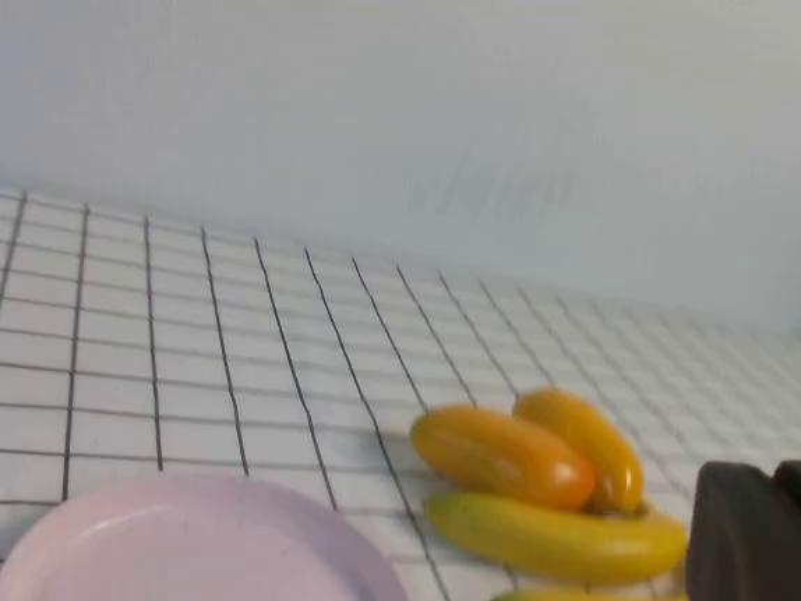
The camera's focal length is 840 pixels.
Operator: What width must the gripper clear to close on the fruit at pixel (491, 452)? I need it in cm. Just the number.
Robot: 4.7
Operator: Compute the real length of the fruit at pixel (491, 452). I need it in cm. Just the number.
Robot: 11.9
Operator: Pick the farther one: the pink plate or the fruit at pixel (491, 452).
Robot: fruit
